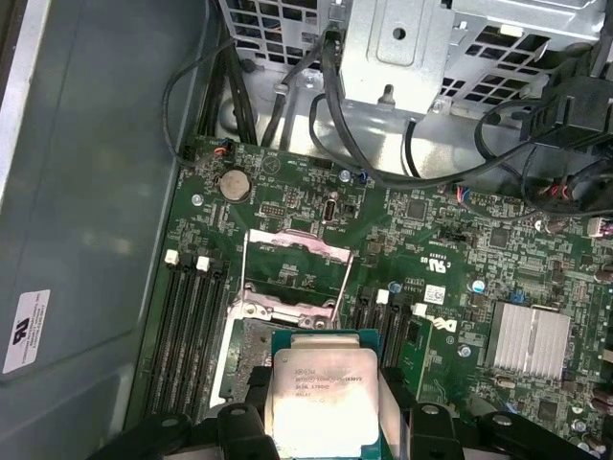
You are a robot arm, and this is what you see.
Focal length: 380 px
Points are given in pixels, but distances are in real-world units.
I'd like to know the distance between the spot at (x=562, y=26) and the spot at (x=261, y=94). approx. 18.4 cm
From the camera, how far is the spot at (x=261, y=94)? approx. 27.9 cm
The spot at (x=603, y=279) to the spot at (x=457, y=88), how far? approx. 16.0 cm
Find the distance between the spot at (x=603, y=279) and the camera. approx. 24.9 cm
